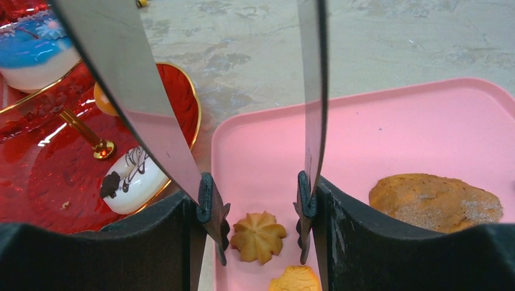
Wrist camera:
1. Suppose the right side of the image were blacked out. Would the part of the pink tray @ column 433, row 127 be hidden?
[A] no
[B] yes
[B]
2. Which half of the photo would a careless crop have to discard to lose the part of the pink tray @ column 433, row 127, right or left?
[A] left
[B] right
[B]
